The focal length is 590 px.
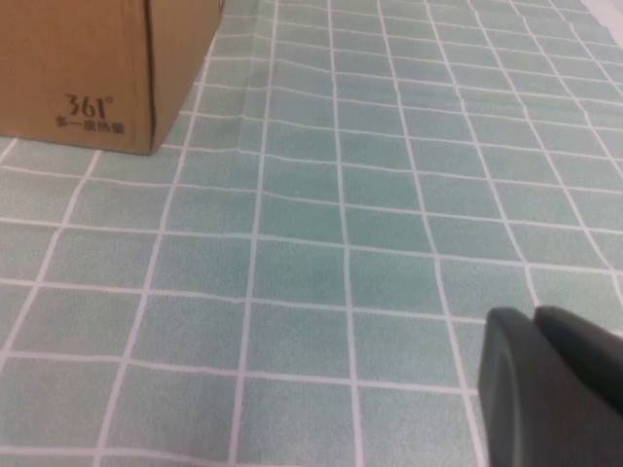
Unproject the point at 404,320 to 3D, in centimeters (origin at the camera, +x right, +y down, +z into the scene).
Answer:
(4.7, 3.7, 29.0)

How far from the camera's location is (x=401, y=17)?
1.783 feet

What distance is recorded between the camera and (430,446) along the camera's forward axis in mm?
246

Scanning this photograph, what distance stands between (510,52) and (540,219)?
21.9cm

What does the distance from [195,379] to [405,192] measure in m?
0.176

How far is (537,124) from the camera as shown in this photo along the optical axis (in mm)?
432

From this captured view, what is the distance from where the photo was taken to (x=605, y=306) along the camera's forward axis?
31.3 cm

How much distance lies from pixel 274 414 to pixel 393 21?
40.8 centimetres

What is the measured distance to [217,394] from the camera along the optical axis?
0.251 metres

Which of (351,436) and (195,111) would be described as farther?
(195,111)

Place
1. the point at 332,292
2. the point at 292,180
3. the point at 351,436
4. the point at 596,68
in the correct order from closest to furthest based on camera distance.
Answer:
1. the point at 351,436
2. the point at 332,292
3. the point at 292,180
4. the point at 596,68

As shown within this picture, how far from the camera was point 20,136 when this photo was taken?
1.137ft

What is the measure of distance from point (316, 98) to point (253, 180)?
4.22 inches

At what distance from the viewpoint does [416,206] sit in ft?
1.154

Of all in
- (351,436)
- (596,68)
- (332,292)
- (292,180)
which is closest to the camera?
(351,436)

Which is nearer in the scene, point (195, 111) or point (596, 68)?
point (195, 111)

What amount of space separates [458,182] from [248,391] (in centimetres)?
19.8

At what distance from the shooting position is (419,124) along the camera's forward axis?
1.362ft

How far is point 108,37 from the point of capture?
29.8cm

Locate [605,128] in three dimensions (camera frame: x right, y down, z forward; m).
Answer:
(0.219, -0.087, 0.440)

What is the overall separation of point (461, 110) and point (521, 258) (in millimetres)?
148

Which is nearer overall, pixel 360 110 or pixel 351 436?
pixel 351 436

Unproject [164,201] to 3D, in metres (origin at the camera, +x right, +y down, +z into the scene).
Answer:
(-0.081, -0.025, 0.329)
